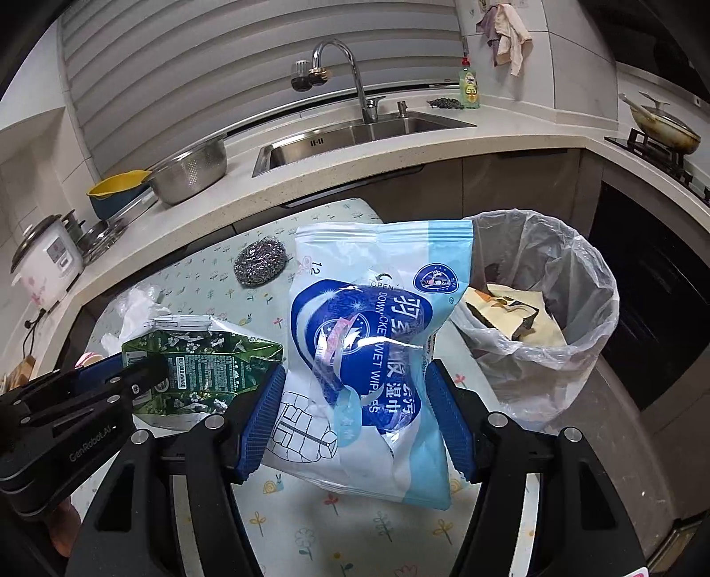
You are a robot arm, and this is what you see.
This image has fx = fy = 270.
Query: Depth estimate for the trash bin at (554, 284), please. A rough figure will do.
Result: roughly 0.37 meters
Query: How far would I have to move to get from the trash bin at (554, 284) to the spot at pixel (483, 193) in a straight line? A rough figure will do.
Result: roughly 0.33 meters
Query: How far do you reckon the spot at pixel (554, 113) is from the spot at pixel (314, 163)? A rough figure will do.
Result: roughly 0.82 meters
